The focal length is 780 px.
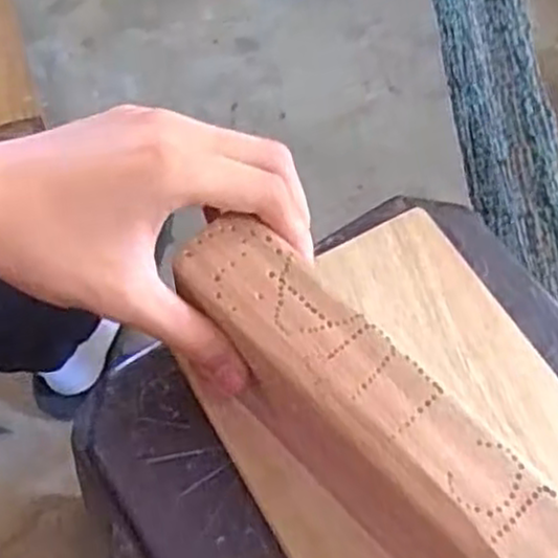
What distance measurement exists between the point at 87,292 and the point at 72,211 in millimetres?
32

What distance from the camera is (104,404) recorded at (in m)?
0.39

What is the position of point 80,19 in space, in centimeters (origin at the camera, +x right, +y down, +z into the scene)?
(-28.8, -37.6, 110.2)

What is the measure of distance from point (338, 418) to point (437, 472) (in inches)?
1.50

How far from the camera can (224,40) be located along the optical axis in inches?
43.92

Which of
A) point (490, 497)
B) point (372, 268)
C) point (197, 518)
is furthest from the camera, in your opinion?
point (372, 268)

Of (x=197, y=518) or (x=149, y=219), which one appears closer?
(x=149, y=219)

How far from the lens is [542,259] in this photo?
63.6cm

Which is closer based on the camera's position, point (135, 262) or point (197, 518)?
point (135, 262)

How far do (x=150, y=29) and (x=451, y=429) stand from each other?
3.107 feet

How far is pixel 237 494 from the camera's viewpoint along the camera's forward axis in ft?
1.22

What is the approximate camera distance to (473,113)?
0.66 meters

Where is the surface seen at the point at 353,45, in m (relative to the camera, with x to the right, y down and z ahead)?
(0.108, -0.340, 1.122)

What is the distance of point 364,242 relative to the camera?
16.74 inches

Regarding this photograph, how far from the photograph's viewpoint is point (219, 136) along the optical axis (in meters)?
0.30

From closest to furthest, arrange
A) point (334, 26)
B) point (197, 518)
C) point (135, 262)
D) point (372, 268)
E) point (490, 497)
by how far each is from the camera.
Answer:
point (490, 497) < point (135, 262) < point (197, 518) < point (372, 268) < point (334, 26)

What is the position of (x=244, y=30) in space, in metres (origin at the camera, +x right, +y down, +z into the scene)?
(-0.052, -0.369, 1.138)

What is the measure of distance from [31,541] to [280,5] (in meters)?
0.81

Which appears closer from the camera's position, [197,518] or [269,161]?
[269,161]

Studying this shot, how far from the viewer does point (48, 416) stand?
0.84m

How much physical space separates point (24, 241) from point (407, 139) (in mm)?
844

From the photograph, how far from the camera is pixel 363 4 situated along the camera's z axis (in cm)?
113.7

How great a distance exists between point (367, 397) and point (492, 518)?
0.06m
